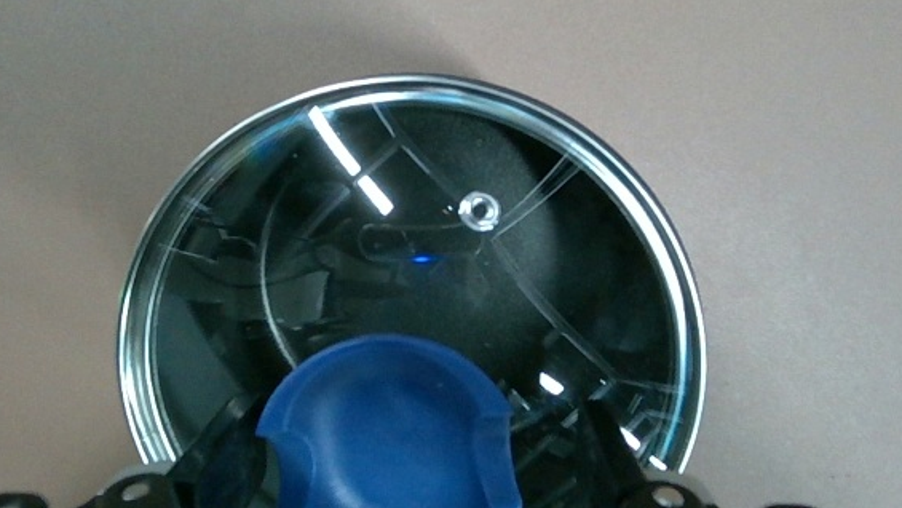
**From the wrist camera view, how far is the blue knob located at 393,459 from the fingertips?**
2.3 cm

